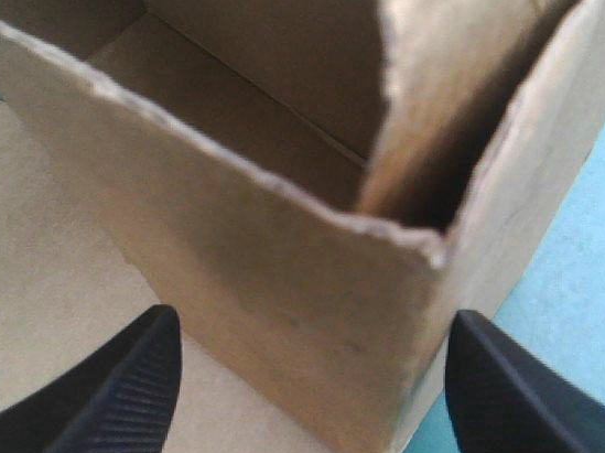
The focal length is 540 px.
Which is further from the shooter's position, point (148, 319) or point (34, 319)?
point (34, 319)

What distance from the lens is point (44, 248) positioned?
0.288m

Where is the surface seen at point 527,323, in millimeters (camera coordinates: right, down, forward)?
(95, 41, 232)

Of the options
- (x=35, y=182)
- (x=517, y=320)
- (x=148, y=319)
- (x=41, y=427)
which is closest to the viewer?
(x=41, y=427)

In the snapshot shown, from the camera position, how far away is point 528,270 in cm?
24.0

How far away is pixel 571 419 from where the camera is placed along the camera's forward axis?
0.079 m

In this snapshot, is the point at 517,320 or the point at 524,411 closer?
the point at 524,411

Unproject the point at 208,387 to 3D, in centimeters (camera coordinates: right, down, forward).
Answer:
(-4.1, 7.1, 24.4)

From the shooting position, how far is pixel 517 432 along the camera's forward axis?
0.087 m

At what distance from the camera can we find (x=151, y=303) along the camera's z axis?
0.871ft

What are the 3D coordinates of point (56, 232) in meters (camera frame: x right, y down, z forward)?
(-0.130, 0.003, 0.291)

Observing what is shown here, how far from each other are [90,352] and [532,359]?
218 millimetres

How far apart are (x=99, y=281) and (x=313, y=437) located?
12.9 centimetres

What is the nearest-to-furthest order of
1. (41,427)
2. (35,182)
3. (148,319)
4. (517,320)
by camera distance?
(41,427), (148,319), (517,320), (35,182)

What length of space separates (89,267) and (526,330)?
0.208 m

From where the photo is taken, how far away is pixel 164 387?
0.112m

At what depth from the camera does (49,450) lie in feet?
0.224

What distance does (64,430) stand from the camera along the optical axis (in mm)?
74

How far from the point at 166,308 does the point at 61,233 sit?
0.654 ft

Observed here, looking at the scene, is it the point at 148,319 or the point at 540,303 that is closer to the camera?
the point at 148,319

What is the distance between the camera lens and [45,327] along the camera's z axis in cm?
27.0

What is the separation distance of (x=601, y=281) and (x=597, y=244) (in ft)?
0.056
